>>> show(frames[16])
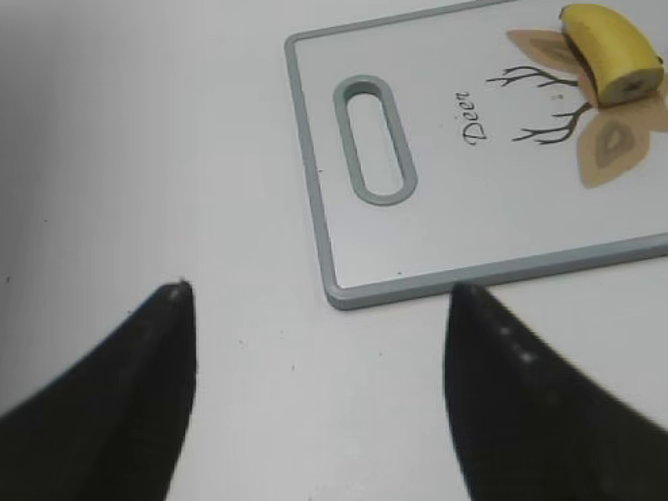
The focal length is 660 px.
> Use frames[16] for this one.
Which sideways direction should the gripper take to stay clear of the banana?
left
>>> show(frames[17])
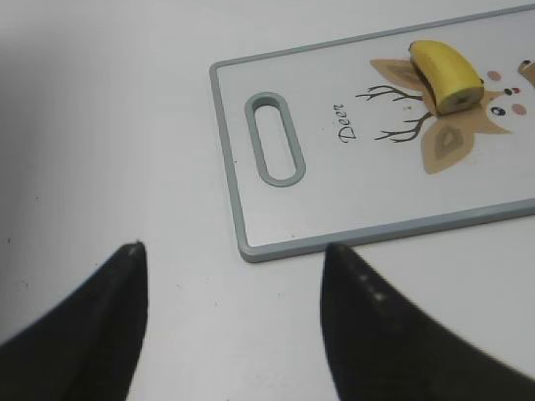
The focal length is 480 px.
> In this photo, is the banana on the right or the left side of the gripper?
right
